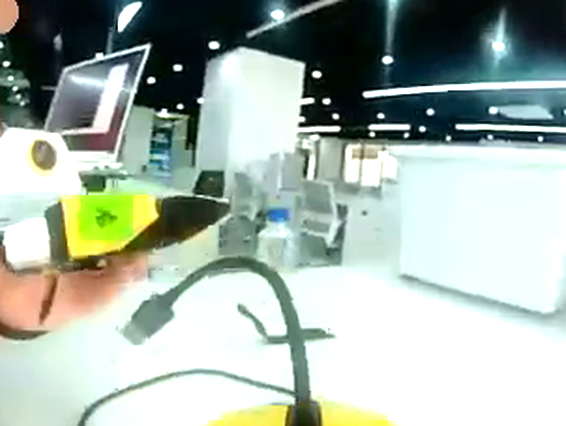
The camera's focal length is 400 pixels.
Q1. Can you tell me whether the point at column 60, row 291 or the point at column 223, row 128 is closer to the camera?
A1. The point at column 60, row 291

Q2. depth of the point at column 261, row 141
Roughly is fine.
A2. 198in

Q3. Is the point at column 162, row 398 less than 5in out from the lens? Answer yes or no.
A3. No

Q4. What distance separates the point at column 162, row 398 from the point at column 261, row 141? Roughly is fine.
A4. 191in

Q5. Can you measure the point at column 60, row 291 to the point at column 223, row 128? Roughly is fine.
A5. 190in

